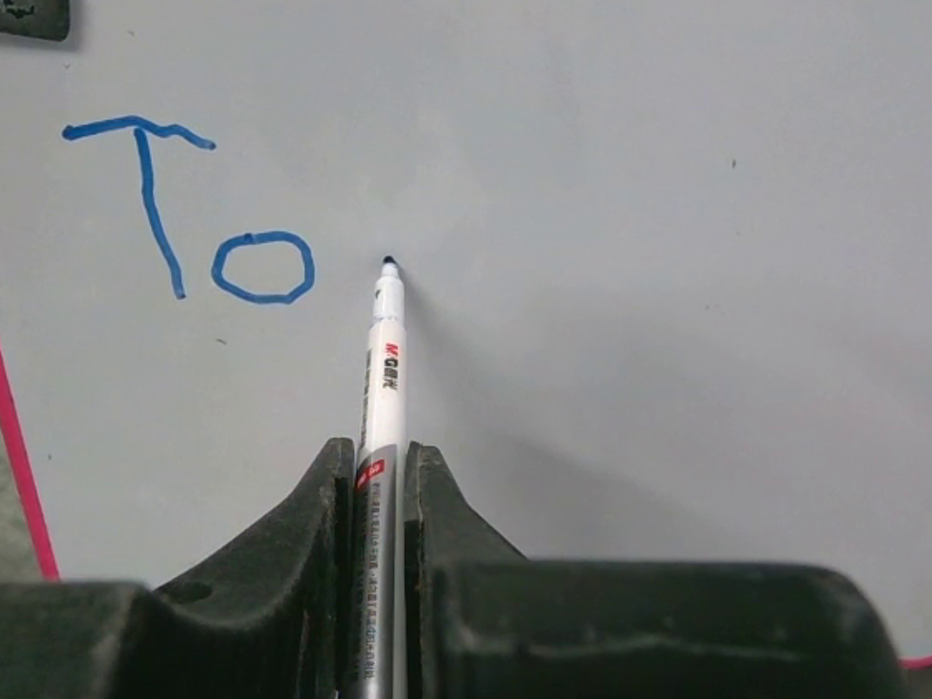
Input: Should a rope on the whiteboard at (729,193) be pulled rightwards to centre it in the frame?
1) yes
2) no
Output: 2
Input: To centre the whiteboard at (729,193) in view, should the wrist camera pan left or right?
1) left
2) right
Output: 2
